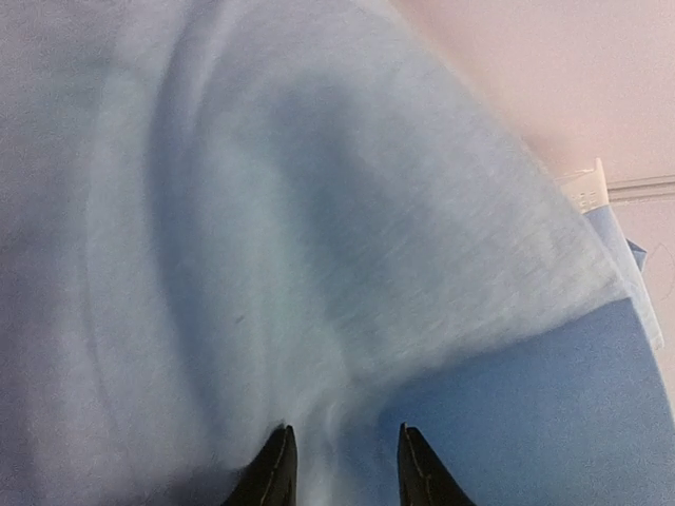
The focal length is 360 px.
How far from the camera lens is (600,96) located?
280 mm

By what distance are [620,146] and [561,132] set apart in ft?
0.37

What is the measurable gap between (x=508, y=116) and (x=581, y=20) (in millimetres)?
166

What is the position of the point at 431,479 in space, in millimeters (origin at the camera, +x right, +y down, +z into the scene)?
(19, 46, 64)

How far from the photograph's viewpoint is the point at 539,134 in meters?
0.38

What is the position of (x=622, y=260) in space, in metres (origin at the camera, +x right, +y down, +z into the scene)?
(0.282, 0.001, 0.285)

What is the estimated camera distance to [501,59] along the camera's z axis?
0.26 metres

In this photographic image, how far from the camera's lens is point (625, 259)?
28.6 cm

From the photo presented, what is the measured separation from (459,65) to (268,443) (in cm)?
31.9

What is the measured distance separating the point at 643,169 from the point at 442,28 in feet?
1.52

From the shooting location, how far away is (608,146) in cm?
38.1

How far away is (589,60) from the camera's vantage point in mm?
232

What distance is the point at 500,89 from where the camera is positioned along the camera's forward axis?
30.4 cm

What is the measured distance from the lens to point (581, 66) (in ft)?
0.80

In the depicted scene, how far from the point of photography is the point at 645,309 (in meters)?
0.27

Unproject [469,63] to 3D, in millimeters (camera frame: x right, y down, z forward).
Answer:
(112, -175, 271)
